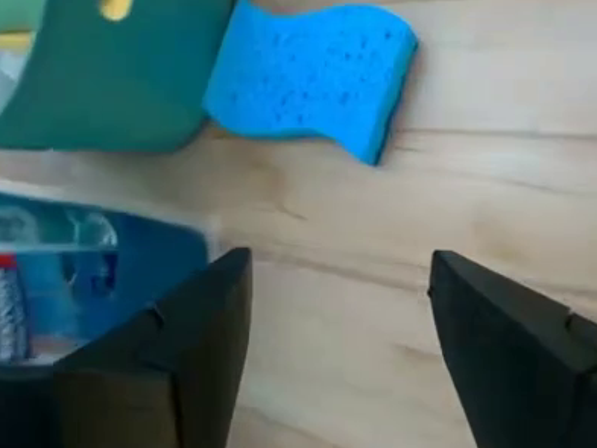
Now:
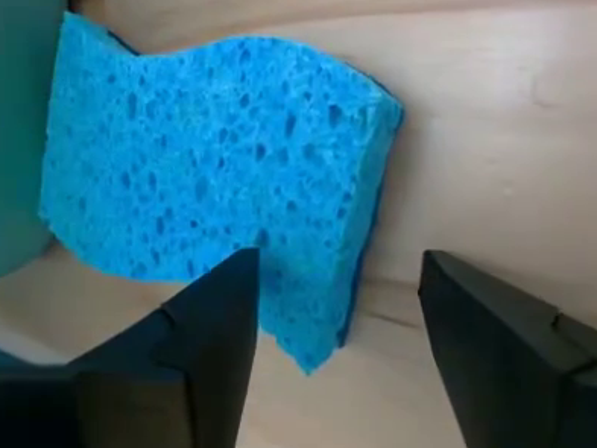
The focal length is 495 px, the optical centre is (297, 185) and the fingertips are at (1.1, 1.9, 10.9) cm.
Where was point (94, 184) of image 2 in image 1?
[244, 83]
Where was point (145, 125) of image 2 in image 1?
[283, 49]
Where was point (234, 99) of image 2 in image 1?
[336, 33]
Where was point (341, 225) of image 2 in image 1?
[385, 86]
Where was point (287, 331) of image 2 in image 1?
[354, 147]
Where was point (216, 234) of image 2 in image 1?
[317, 100]
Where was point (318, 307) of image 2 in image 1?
[372, 131]
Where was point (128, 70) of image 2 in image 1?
[274, 23]
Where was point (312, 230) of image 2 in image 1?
[371, 89]
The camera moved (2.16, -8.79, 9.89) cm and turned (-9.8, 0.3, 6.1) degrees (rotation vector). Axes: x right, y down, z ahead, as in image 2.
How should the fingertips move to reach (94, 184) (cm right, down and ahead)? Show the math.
Match in image 1: (244, 83)
Lens distortion: small
Corrected for the turn = (244, 83) rotated by (9.8, -0.3, -6.1) degrees = (223, -2)
Parallax in y = -2 - 184 = -186 px
Pixels from centre = -2 - 185 = -187 px
Depth = (focal length * move down - pixels from centre * move ahead) / parallax = (495 * (-8.79) - (-187) * 9.89) / (-186) = (-4351.05 - (-1849.43)) / (-186) = -2501.62 / (-186) = 13.4 cm
Right of the camera = (x - centre x) * depth / focal length = (94 - 297) * 13.4 / 495 = -5.5 cm
Down from the camera = (y - centre y) * depth / focal length = (184 - 185) * 13.4 / 495 = 0.0 cm
Offset = (right, down, depth) - fingertips = (-5.5, 0.0, 13.4) - (1.1, 1.9, 10.9) = (-6.6, -1.9, 2.5) cm
Between the fingers? no
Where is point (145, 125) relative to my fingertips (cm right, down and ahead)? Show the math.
Match in image 1: (283, 49)
Lens distortion: small
Corrected for the turn = (283, 49) rotated by (9.8, -0.3, -6.1) degrees = (259, -45)
Parallax in y = -45 - 125 = -170 px
Pixels from centre = -45 - 185 = -230 px
Depth = (focal length * move down - pixels from centre * move ahead) / parallax = (495 * (-8.79) - (-230) * 9.89) / (-170) = (-4351.05 - (-2274.7)) / (-170) = -2076.35 / (-170) = 12.2 cm
Right of the camera = (x - centre x) * depth / focal length = (145 - 297) * 12.2 / 495 = -3.7 cm
Down from the camera = (y - centre y) * depth / focal length = (125 - 185) * 12.2 / 495 = -1.5 cm
Offset = (right, down, depth) - fingertips = (-3.7, -1.5, 12.2) - (1.1, 1.9, 10.9) = (-4.8, -3.4, 1.3) cm
Between the fingers? no
